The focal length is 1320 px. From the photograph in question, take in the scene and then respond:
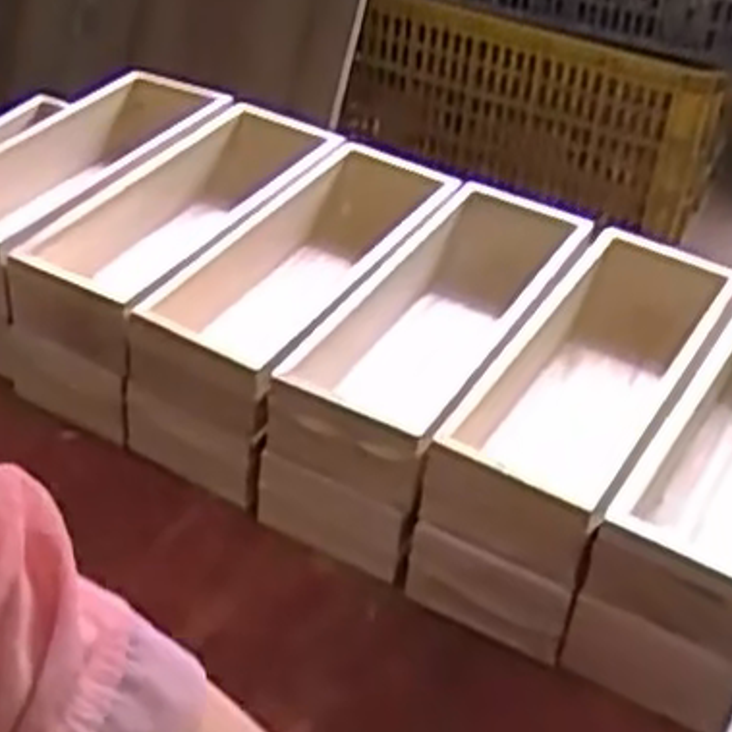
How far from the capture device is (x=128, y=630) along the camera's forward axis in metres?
0.309

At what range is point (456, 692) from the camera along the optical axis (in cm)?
81.7

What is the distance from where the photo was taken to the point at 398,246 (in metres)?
0.973

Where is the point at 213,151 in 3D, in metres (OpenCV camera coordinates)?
(-0.123, -0.173, 1.054)

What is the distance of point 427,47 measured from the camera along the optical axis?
1.996 m

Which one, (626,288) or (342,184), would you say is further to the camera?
(342,184)

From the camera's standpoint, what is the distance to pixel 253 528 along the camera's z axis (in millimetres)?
896

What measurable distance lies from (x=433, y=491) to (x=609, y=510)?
108 mm

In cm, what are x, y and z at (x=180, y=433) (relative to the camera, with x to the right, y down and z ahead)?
(-12.6, 4.6, 89.5)

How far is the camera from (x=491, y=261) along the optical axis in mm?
1048

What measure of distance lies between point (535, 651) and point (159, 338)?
30.7 cm

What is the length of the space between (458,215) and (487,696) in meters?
0.366

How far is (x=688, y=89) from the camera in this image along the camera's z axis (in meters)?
1.854

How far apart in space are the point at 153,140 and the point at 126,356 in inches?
9.11

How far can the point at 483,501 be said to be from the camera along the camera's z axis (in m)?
0.785

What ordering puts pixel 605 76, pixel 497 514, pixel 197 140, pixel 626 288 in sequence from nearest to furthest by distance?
1. pixel 497 514
2. pixel 626 288
3. pixel 197 140
4. pixel 605 76

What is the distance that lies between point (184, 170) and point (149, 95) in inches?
5.50

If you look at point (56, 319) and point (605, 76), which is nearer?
point (56, 319)

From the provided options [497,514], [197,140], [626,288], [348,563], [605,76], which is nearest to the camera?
[497,514]

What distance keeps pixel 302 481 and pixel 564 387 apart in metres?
0.201

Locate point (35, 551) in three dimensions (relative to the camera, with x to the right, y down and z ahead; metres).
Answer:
(-0.076, 0.043, 0.303)

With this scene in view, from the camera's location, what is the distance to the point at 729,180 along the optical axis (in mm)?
2256

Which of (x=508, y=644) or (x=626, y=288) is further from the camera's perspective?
(x=626, y=288)
